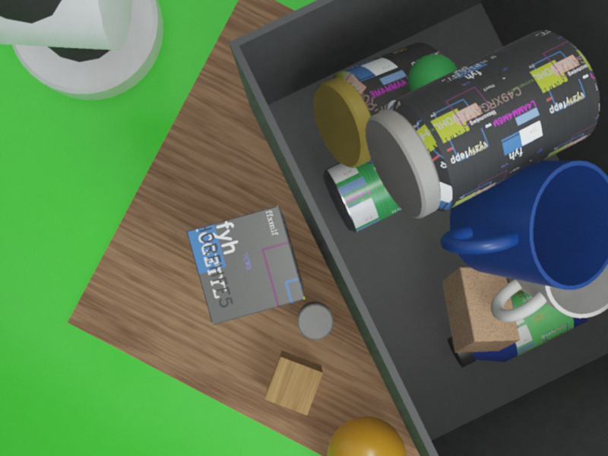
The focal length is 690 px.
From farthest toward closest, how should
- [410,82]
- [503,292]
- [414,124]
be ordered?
[503,292] > [410,82] > [414,124]

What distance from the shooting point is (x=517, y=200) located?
0.456m

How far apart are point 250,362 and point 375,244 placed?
171 mm

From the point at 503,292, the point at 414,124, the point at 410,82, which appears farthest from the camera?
the point at 503,292

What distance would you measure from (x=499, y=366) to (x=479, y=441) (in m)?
0.089

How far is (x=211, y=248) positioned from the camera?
0.476 m

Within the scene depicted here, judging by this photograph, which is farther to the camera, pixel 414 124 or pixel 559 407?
pixel 559 407

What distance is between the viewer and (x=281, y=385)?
0.637 meters

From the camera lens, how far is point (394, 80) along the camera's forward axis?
0.549 metres

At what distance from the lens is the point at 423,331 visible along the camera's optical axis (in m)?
0.679

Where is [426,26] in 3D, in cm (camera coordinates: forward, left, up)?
(68.0, -12.2, 19.9)

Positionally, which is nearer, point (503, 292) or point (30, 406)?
point (503, 292)

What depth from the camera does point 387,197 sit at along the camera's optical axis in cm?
62.2

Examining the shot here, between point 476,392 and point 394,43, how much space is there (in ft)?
1.167

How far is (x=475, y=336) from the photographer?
1.890 ft

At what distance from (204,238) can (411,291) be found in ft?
0.904

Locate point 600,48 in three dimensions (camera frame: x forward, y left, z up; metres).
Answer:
(0.521, -0.226, 0.137)

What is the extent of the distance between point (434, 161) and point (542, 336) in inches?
10.75

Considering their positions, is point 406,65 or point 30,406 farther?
point 30,406

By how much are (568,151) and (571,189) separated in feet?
0.539

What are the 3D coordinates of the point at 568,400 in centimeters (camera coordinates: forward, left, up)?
(61.3, -23.7, -15.4)

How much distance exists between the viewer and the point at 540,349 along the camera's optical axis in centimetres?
68.0

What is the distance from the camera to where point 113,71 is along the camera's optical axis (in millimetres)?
654
